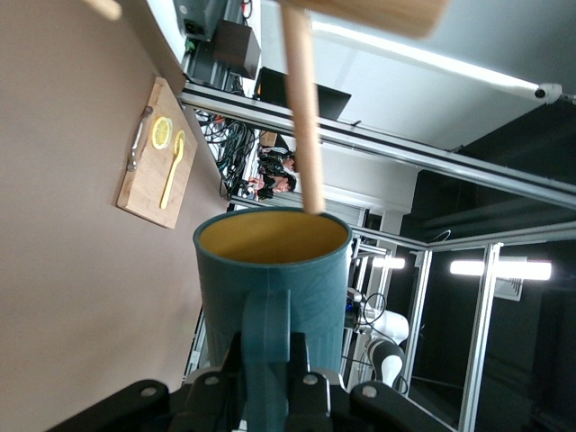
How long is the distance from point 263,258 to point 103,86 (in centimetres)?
39.4

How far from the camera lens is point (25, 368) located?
42.7 cm

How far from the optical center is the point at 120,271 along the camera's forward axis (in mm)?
654

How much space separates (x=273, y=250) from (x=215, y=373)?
0.097m

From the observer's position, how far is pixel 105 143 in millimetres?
496

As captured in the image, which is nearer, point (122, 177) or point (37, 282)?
point (37, 282)

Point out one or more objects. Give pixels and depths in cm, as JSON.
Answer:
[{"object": "thin peg", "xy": [301, 108], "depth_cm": 13.0}, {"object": "cup", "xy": [226, 288], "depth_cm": 15.2}]

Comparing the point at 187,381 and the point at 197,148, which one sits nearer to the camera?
the point at 187,381

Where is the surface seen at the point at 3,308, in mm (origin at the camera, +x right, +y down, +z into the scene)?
(-303, 93, 365)

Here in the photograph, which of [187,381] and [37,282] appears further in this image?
[37,282]

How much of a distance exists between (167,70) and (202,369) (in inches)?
25.88

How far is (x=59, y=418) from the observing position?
0.543 metres

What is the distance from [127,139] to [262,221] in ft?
1.482

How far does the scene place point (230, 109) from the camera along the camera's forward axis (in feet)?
2.591

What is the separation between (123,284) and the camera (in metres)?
0.684

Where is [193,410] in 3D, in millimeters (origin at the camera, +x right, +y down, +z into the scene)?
(-27, 52, 95)

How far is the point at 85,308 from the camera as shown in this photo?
544 millimetres

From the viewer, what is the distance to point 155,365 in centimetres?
109.6
